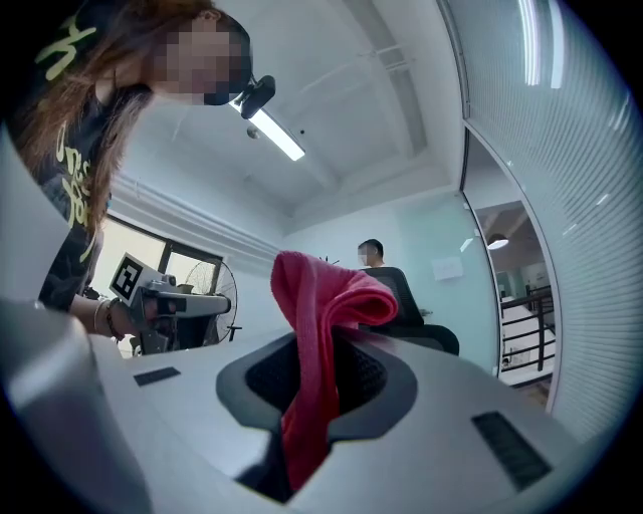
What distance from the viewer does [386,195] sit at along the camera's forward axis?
2129 millimetres

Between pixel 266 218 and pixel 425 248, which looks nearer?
pixel 425 248

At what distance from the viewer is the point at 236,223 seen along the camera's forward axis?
2368mm

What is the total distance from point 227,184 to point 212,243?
1068 millimetres

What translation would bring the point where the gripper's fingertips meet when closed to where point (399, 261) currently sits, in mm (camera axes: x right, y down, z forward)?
(893, 77, 1528)

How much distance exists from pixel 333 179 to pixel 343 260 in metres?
1.566

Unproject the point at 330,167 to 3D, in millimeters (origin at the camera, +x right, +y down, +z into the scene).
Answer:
(139, -1510, 2551)

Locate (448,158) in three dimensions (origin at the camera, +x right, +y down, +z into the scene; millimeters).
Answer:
(1520, -1112, 1341)

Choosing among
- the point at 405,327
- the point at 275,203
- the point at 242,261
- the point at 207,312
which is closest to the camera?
the point at 207,312

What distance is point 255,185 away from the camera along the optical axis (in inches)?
108.24

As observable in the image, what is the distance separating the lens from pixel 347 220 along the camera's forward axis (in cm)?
231.5

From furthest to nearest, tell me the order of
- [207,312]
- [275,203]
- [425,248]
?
[275,203] → [425,248] → [207,312]

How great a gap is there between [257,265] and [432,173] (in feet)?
10.747

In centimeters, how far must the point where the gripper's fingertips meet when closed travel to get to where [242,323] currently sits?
281.4

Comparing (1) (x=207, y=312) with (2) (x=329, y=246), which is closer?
(1) (x=207, y=312)

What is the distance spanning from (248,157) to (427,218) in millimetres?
2834

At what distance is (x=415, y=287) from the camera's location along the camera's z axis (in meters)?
1.434

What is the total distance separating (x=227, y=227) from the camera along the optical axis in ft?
6.181

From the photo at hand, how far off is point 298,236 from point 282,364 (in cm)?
284.2

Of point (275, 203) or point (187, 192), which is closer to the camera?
point (187, 192)

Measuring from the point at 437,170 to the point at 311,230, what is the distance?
2.253 metres

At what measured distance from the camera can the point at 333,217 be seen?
2.584 meters

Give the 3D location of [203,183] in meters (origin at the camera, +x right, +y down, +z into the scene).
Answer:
(-1.898, -1.072, 1.940)

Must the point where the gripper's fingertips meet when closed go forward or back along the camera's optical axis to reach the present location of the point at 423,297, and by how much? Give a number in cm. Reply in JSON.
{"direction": "forward", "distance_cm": 124.5}

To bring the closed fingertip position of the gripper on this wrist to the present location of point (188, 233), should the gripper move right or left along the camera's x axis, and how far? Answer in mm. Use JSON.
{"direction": "left", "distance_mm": 1970}

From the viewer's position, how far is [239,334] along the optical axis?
7.107 ft

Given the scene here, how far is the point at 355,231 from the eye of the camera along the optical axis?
2159mm
